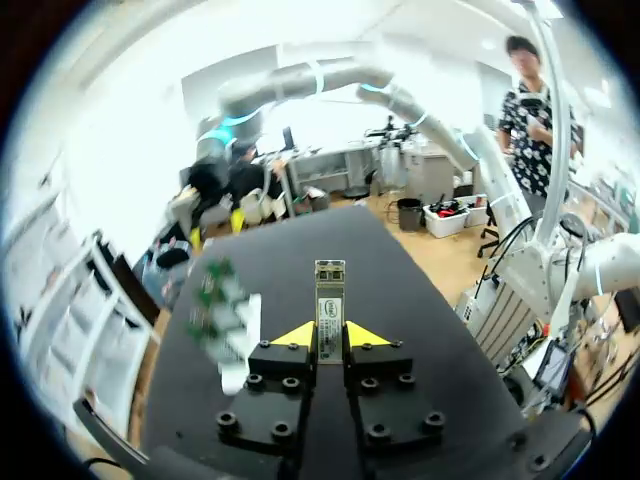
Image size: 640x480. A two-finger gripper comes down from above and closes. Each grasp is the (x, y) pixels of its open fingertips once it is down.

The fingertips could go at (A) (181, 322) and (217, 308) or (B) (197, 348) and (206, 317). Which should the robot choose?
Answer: B

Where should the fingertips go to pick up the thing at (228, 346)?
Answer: [[185, 335], [226, 331]]

